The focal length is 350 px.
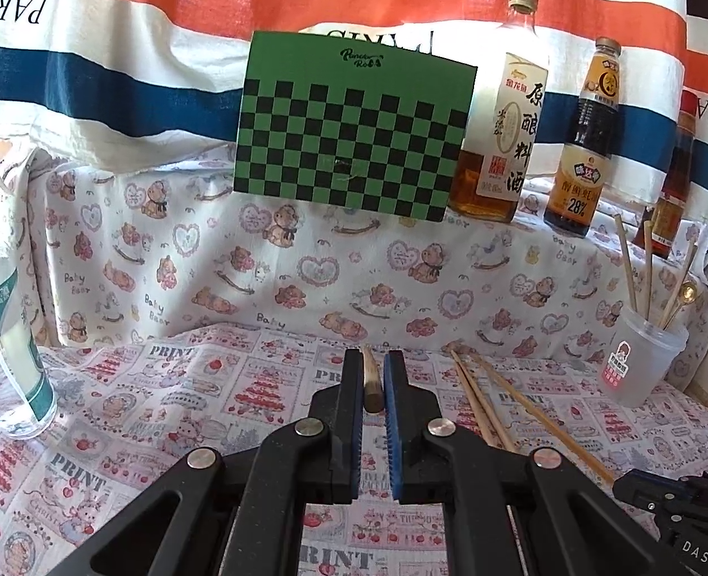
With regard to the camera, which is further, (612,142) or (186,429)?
(612,142)

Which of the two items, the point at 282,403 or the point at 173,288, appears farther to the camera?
the point at 173,288

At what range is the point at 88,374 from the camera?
245 millimetres

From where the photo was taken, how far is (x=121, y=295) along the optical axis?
327mm

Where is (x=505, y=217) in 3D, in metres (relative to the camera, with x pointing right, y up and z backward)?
(0.148, 0.068, -0.310)

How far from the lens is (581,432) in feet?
0.838

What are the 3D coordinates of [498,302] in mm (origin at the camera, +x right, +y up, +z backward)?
(145, -15, -326)

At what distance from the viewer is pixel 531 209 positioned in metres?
0.390

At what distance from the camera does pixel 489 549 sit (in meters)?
0.040

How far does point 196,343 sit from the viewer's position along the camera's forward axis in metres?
0.311

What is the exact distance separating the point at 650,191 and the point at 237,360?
18.30 inches

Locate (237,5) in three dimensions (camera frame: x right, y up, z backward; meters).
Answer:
(-0.123, 0.281, -0.248)

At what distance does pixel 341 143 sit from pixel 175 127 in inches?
7.21

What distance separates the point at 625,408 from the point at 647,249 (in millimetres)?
194

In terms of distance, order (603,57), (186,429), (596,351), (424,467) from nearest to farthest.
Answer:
(424,467) < (186,429) < (603,57) < (596,351)

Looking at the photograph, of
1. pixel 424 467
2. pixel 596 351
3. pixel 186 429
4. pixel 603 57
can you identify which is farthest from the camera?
pixel 596 351

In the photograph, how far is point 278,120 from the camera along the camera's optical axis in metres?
0.231

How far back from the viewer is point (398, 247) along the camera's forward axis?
29.5cm

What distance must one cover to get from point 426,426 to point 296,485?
3.4cm

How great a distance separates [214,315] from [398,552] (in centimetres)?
27.1

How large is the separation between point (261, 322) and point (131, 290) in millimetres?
155

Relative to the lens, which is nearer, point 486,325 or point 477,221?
point 477,221

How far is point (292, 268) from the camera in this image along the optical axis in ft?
0.987
